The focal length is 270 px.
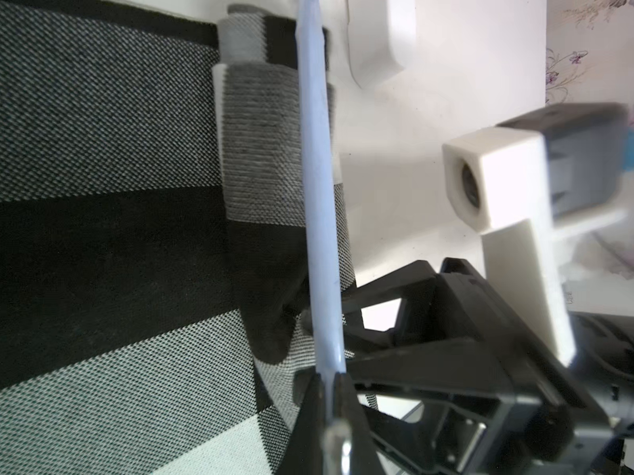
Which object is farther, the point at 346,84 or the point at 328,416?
the point at 346,84

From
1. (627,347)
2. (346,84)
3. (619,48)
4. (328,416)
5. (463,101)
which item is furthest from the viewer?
(619,48)

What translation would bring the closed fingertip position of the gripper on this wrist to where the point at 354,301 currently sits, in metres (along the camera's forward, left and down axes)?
(0.052, -0.015, -0.016)

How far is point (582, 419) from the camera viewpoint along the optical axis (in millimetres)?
82

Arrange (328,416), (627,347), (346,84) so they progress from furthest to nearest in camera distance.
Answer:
(346,84) > (627,347) > (328,416)

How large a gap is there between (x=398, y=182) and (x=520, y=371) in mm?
183

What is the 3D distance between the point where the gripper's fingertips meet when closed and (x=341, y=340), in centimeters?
1.4

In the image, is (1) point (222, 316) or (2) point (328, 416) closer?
(2) point (328, 416)

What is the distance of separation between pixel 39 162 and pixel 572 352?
236 millimetres

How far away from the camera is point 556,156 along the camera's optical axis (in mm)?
79

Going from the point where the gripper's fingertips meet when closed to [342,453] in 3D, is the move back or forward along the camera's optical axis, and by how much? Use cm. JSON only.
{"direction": "back", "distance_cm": 3.3}

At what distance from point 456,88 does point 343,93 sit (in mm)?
177

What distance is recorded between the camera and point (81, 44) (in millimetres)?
127

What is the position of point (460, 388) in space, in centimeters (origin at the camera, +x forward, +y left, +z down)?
(9.3, -5.2, 5.0)

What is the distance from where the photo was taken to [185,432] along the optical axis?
165 millimetres

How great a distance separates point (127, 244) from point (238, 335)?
81 millimetres

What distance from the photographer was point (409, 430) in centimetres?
12.2

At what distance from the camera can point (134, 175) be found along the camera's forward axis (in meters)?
0.14

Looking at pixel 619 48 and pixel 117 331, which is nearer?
pixel 117 331

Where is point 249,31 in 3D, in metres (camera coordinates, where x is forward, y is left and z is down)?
(0.147, 0.036, -0.106)

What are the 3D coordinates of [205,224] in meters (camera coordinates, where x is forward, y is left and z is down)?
(0.161, 0.065, -0.007)

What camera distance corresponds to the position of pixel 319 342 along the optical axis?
0.321ft

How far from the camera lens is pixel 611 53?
443mm

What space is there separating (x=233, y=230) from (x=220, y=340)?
0.07 meters

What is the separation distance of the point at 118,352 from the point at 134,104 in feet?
0.39

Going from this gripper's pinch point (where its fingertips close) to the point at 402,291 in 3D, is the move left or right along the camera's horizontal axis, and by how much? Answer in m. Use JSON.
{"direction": "right", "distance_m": 0.043}

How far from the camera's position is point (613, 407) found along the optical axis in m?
0.11
